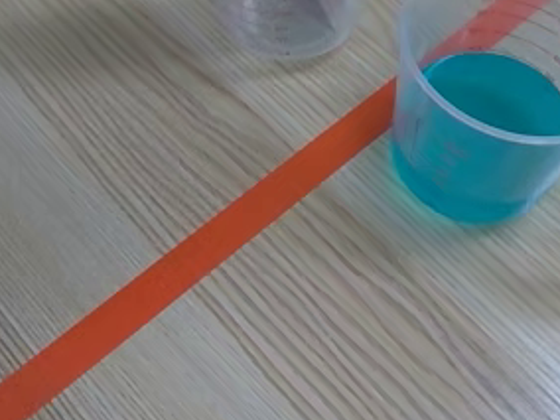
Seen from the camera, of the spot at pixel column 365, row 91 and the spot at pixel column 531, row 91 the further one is the spot at pixel column 365, row 91.
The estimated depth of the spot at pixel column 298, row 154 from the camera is thirty-eight centimetres.
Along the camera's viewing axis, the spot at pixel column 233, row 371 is thirty-three centimetres out.
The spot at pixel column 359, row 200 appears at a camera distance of thirty-six centimetres.
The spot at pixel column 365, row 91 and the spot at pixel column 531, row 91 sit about nine centimetres from each other.
